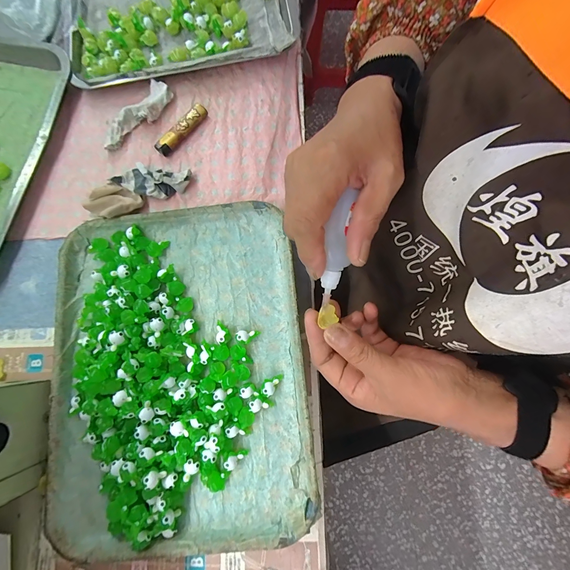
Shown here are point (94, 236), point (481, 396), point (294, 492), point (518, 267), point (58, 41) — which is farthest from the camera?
point (58, 41)

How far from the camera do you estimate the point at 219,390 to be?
29.7cm

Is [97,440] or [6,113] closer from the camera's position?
[97,440]

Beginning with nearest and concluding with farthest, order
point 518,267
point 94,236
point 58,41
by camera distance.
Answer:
1. point 518,267
2. point 94,236
3. point 58,41

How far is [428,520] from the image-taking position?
3.070ft

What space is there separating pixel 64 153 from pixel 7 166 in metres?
0.078

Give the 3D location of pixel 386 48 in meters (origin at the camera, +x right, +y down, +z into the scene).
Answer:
(0.088, -0.205, 0.252)

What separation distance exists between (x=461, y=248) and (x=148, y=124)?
1.289ft

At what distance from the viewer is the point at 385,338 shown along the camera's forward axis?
0.950 ft

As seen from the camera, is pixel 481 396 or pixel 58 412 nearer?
pixel 481 396

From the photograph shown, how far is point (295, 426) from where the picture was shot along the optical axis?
296mm

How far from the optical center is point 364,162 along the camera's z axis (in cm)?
20.2

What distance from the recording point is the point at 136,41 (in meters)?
0.388

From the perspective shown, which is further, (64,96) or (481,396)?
(64,96)

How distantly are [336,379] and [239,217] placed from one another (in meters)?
0.207

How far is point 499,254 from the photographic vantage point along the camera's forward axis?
0.212m

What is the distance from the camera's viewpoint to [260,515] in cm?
28.4

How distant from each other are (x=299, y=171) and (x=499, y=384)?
0.229 m

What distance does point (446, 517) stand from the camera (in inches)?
36.80

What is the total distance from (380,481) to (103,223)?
108.3 centimetres

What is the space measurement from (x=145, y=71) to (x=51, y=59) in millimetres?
139

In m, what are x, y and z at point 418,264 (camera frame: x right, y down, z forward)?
(0.137, -0.021, 0.300)

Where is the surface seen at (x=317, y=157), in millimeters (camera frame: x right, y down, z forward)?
(21, -84, 192)
